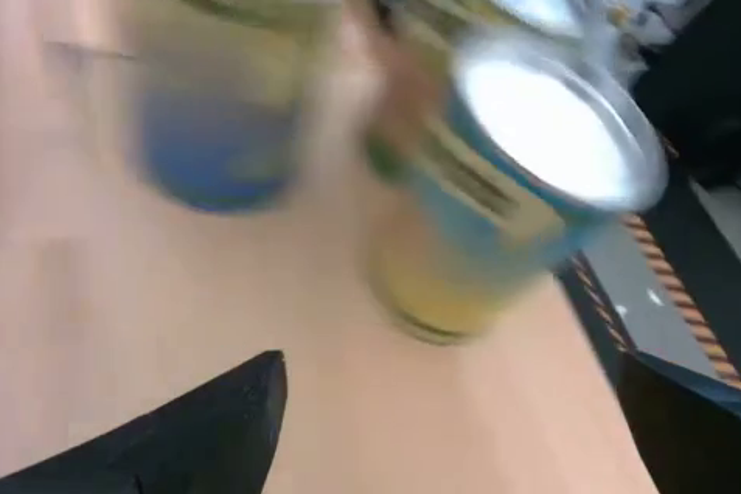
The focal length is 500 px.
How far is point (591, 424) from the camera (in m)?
0.22
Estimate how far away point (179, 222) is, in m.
0.20
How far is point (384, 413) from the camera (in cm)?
18.8
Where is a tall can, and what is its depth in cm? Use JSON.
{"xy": [224, 52], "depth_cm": 14.0}
